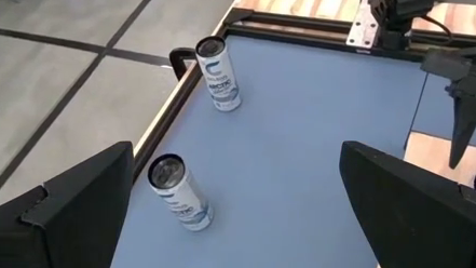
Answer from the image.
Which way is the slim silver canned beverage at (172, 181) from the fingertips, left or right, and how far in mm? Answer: 55 millimetres to the left
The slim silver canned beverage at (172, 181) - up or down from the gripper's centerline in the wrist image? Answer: down
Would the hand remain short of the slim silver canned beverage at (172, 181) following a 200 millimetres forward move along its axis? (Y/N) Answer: Y
